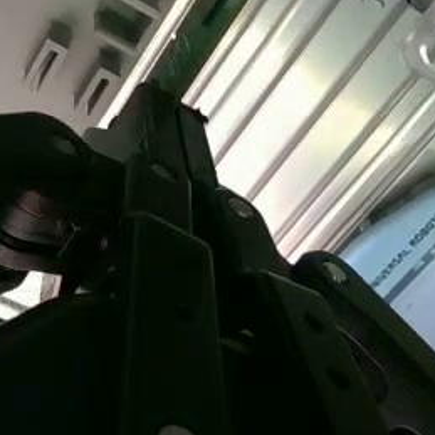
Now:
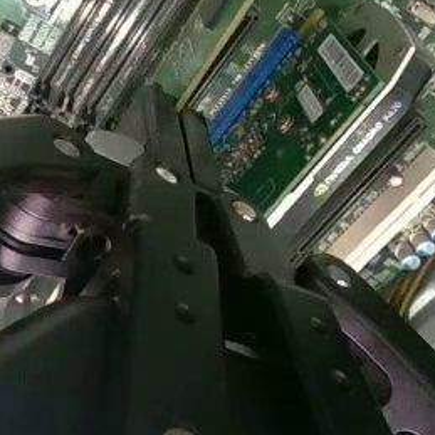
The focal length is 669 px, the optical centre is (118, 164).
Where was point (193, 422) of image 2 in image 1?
on the gripper
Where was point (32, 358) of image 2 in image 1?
on the gripper
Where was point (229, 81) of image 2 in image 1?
out of view
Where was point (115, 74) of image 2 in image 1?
out of view
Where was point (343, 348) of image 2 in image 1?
on the gripper
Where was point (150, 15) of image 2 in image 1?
out of view
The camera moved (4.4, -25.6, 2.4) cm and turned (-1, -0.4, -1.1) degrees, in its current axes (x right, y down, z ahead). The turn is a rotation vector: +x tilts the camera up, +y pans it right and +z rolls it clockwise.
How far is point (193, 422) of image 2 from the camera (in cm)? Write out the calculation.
Match in image 1: it moves with the camera, so can't triangulate
Estimated depth ≈ 6.8 cm
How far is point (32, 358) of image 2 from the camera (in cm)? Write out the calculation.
Match in image 1: it moves with the camera, so can't triangulate
Estimated depth ≈ 7.6 cm
